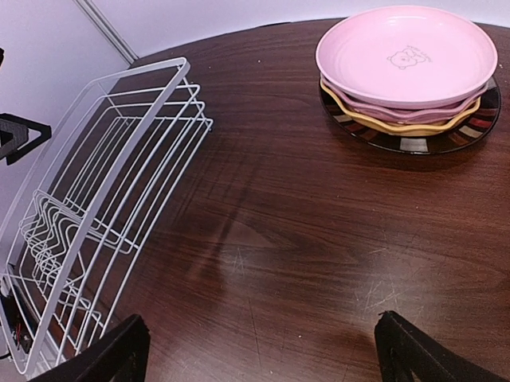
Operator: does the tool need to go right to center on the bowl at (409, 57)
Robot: yes
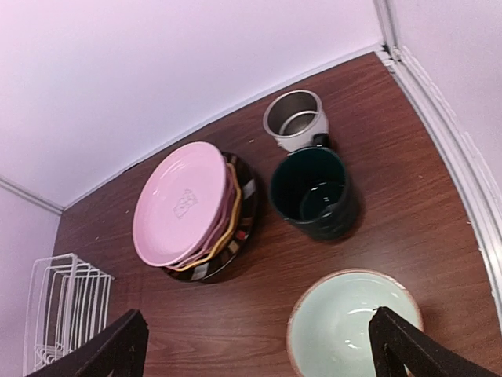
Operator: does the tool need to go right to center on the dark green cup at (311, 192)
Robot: yes
